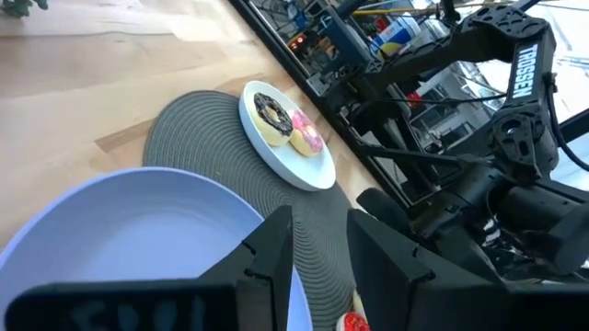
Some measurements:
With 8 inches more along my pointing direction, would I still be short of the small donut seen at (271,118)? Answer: yes
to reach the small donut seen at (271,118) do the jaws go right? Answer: no
